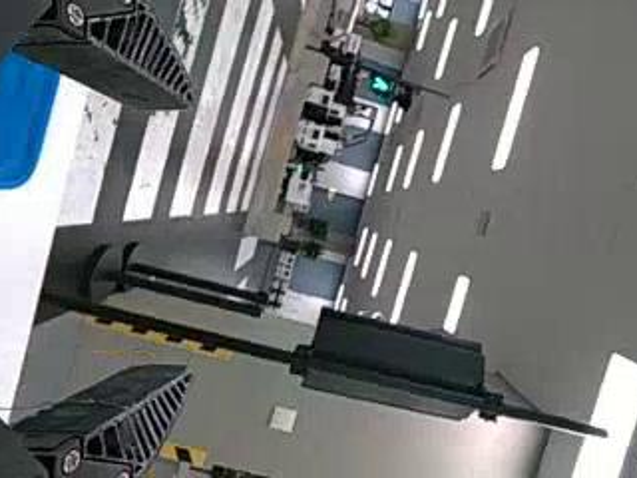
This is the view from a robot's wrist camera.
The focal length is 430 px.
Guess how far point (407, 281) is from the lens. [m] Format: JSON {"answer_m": 6.39}
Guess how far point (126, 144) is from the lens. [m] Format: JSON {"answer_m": 2.23}
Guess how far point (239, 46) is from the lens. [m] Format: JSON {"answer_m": 3.72}
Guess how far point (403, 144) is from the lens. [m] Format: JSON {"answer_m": 10.03}
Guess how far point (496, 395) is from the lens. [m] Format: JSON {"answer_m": 1.63}
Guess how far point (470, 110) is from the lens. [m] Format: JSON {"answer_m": 5.62}
